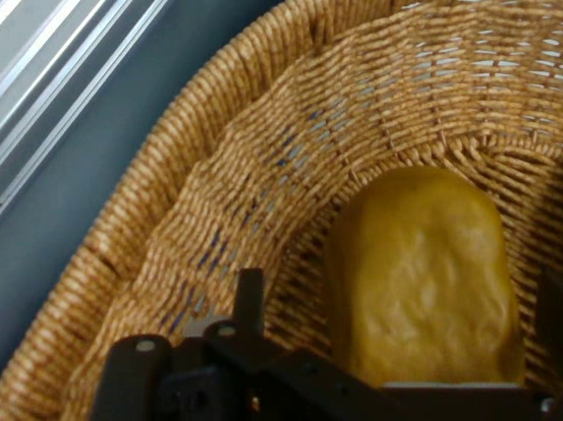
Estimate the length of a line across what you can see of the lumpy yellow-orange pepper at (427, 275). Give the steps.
Real span ~ 5.5 cm
Endpoints: (325, 278), (510, 273)
Span in pixels = sqrt((510 - 325)**2 + (278 - 273)**2) = 185 px
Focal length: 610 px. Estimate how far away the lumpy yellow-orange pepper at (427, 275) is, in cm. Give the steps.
Distance = focal length * real span / span in pixels = 610 * 5.5 / 185 = 18.1 cm
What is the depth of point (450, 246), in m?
0.180
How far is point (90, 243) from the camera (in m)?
0.161
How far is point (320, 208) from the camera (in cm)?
23.3
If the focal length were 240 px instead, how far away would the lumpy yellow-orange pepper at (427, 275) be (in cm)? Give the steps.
Distance = focal length * real span / span in pixels = 240 * 5.5 / 185 = 7.1 cm
